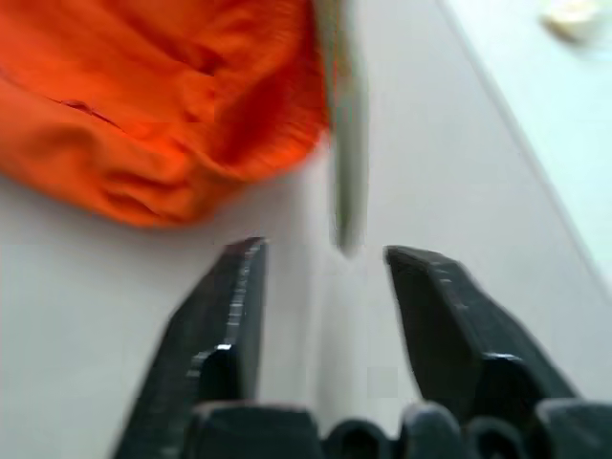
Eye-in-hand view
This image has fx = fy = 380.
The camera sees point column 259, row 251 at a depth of 3.5 inches.
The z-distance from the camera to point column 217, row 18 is 6.7 inches.
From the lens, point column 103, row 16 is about 7.0 inches away.
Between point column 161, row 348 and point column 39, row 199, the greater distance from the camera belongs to point column 39, row 199.
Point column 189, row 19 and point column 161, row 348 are 6.5 inches apart.
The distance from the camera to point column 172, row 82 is 7.3 inches.
